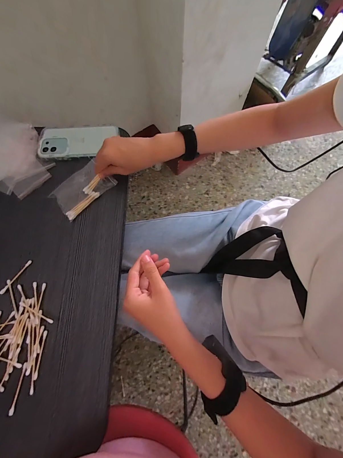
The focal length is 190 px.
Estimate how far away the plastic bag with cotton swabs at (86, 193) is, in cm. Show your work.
Opposite edges: (64, 215), (111, 176)
Actual span across the line of sight ≈ 12.1 cm
Span in pixels = √((111 − 64)² + (215 − 176)²) = 61 px
Distance = focal length × actual span / span in pixels = 190 × 12.1 / 61 = 37.7 cm
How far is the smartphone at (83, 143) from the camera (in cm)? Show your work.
Opposite edges: (40, 137), (119, 134)
Actual span across the line of sight ≈ 16.8 cm
Span in pixels = √((119 − 40)² + (137 − 134)²) = 79 px
Distance = focal length × actual span / span in pixels = 190 × 16.8 / 79 = 40.4 cm
